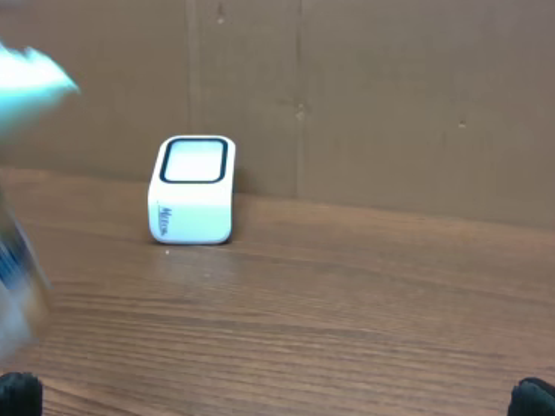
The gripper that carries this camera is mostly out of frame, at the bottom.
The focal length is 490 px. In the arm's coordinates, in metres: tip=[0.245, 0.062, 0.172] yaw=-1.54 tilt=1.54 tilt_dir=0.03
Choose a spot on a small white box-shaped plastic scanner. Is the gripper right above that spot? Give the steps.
Small white box-shaped plastic scanner: pixel (192, 184)
Spot straight below the gripper: below the picture
Error right in the picture ~ -0.093 m
Error up in the picture ~ 0.418 m
Picture right, in the arm's axes = (cos(yaw), sin(yaw)) = (cos(-1.54), sin(-1.54)) = (0.031, -1.000)
Picture up, in the arm's axes = (-sin(yaw), cos(yaw)) = (1.000, 0.031)
Move = error right * picture right + error up * picture up = -0.093 * (0.031, -1.000) + 0.418 * (1.000, 0.031) = (0.415, 0.106) m
New position = tip + move = (0.245, 0.062) + (0.415, 0.106) = (0.660, 0.168) m
Length of the move = sqrt(0.415**2 + 0.106**2) = 0.428 m
Lined up (within 0.02 m)? 0.428 >= 0.02, so no
